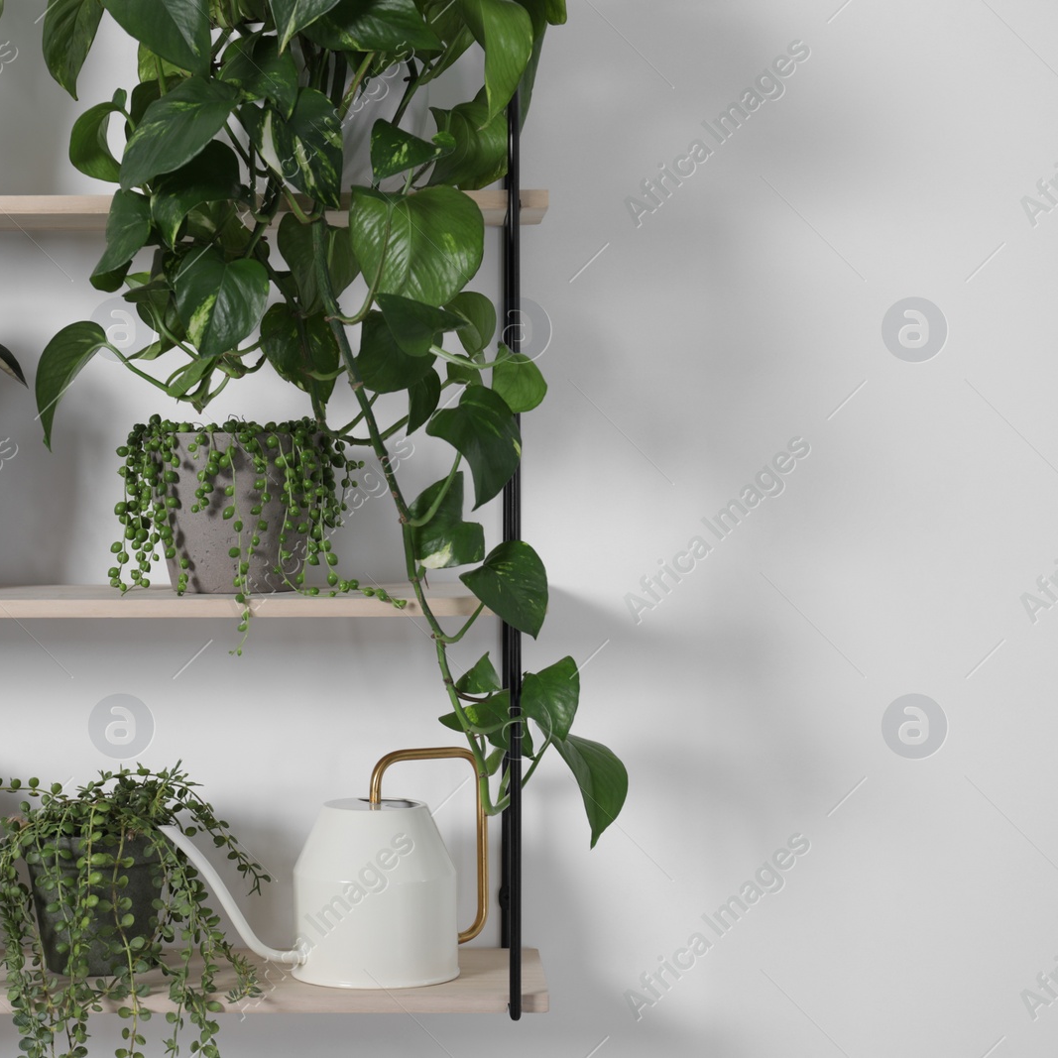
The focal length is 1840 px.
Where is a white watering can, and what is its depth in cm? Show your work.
Location: (370, 891)
Endpoints: (237, 930), (484, 857)
Size in pixels = √((484 − 237)² + (930 − 857)²) = 258 px
True size ≈ 17.8 cm
Distance from the camera = focal length × true size ÷ size in pixels = 1840 × 17.8 ÷ 258 = 126.9 cm
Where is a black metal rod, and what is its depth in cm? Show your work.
Location: (515, 634)
Endpoints: (515, 100), (515, 1020)
Size in pixels = 1020 − 100 = 920 px
True size ≈ 65.6 cm
Distance from the camera = focal length × true size ÷ size in pixels = 1840 × 65.6 ÷ 920 = 131.2 cm
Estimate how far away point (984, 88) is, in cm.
140.2
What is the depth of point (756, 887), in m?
1.40
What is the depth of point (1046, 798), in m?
1.40
